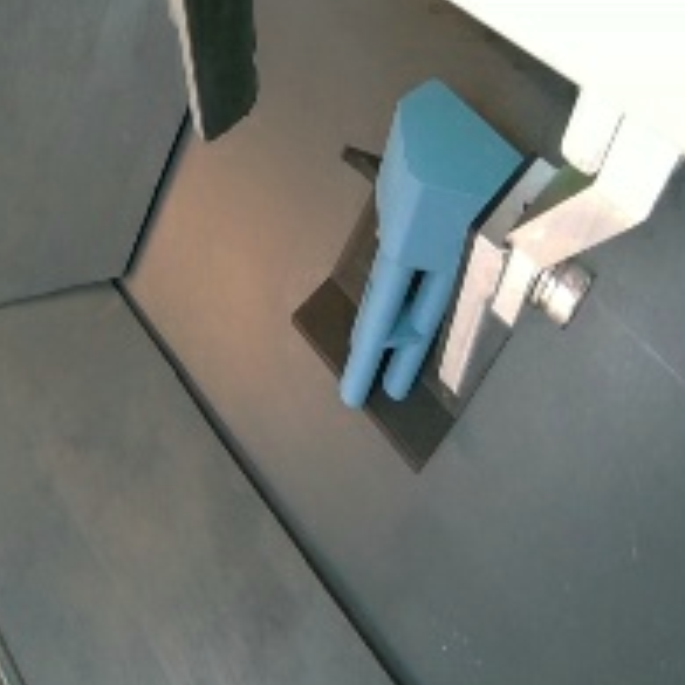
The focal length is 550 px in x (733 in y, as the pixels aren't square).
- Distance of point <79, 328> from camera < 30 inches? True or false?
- True.
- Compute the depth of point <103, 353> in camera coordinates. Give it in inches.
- The camera is 19.1 inches from point <103, 353>.
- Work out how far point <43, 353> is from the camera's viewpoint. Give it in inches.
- It's roughly 18.9 inches from the lens.
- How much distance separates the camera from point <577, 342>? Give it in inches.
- That's 13.7 inches.
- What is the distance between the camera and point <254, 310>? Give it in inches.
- Maybe 17.7 inches.
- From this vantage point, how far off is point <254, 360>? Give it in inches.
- Approximately 17.8 inches.
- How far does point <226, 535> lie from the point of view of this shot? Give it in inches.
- Estimated at 17.3 inches.
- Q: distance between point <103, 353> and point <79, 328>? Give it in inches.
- ~1.3 inches
